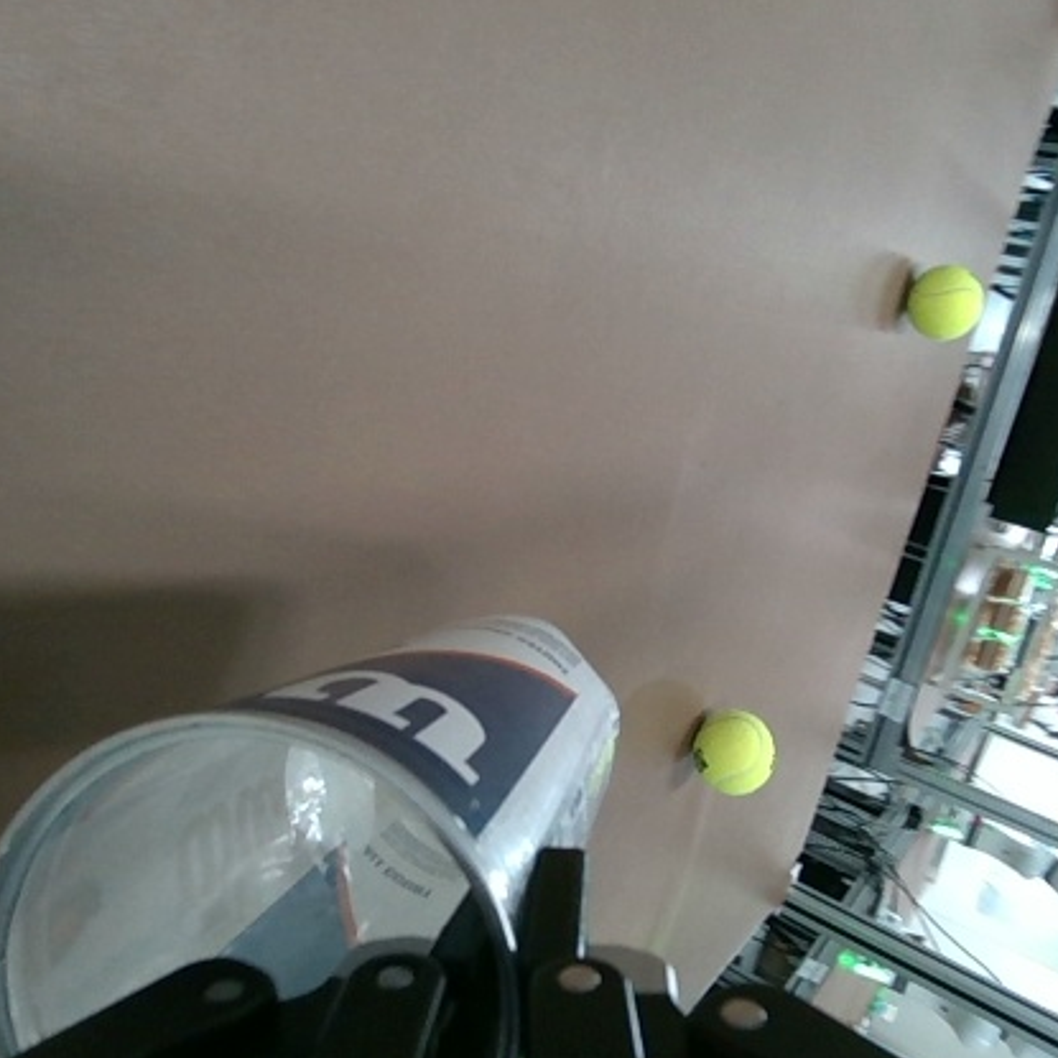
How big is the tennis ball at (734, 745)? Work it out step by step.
Actual size: about 6.9 cm
Edges: (734, 710), (734, 794)
Size in pixels = 794 - 710 = 84 px
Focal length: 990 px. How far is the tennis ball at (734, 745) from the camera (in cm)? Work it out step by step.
Distance from the camera = focal length * actual size / size in pixels = 990 * 6.9 / 84 = 81.3 cm
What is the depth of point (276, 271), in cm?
30.0
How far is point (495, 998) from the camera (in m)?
0.129
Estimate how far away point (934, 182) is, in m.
0.880
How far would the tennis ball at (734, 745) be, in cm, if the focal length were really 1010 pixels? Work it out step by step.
Distance from the camera = focal length * actual size / size in pixels = 1010 * 6.9 / 84 = 83.0 cm
